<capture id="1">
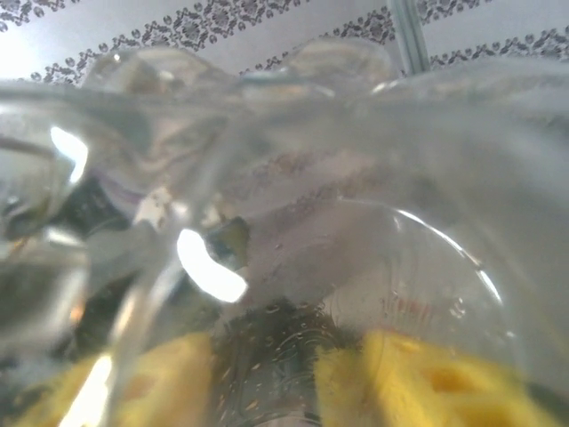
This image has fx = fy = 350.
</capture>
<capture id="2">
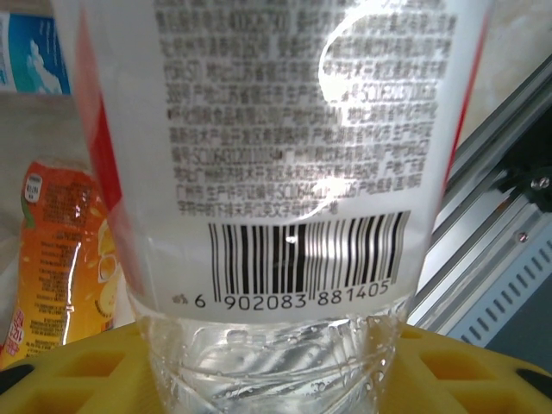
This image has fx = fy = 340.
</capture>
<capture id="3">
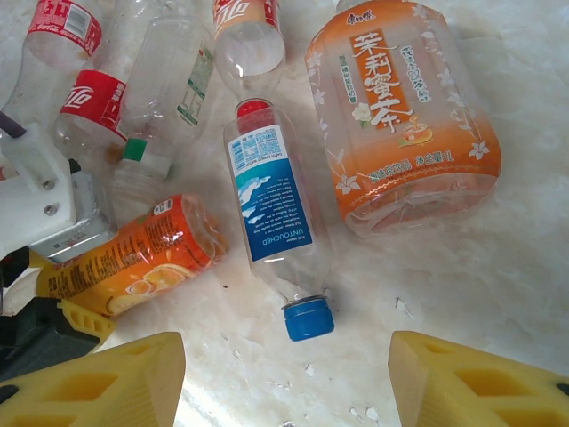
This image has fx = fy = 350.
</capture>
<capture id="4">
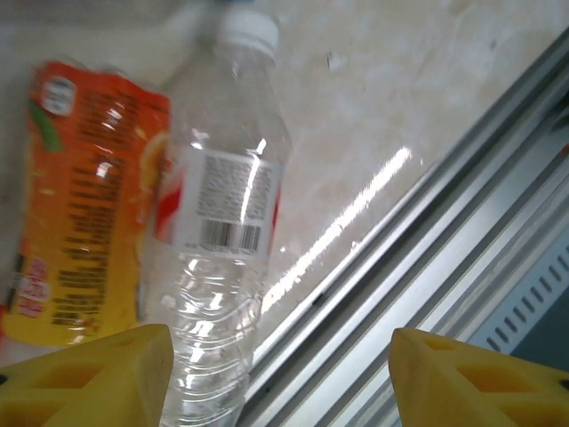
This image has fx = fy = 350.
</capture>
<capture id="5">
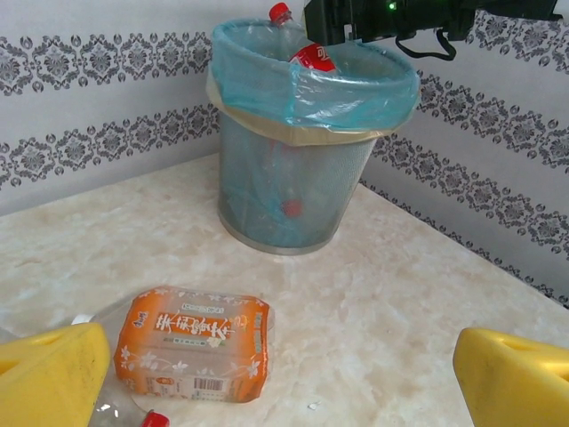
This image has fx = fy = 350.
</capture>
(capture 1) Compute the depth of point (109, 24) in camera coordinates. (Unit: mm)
The depth is 586 mm.
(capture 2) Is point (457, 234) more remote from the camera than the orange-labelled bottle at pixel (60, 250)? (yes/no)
Yes.
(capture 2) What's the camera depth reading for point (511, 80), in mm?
About 297 mm.
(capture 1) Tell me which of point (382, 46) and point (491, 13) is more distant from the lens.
It's point (382, 46).
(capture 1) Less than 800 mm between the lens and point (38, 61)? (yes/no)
Yes.
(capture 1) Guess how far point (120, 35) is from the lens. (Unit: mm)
That's 594 mm.
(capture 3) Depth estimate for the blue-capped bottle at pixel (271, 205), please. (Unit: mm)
Depth: 226 mm.
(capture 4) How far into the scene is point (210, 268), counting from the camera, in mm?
163 mm.
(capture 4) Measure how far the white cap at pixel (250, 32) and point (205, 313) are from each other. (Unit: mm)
About 138 mm.
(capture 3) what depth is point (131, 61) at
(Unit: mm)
Depth: 339 mm.
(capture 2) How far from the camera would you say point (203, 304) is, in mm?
Around 51 mm.
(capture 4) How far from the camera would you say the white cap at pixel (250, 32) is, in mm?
Approximately 171 mm.
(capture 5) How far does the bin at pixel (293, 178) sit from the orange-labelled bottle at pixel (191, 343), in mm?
Around 234 mm.
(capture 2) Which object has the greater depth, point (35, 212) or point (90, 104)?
The more distant is point (35, 212).
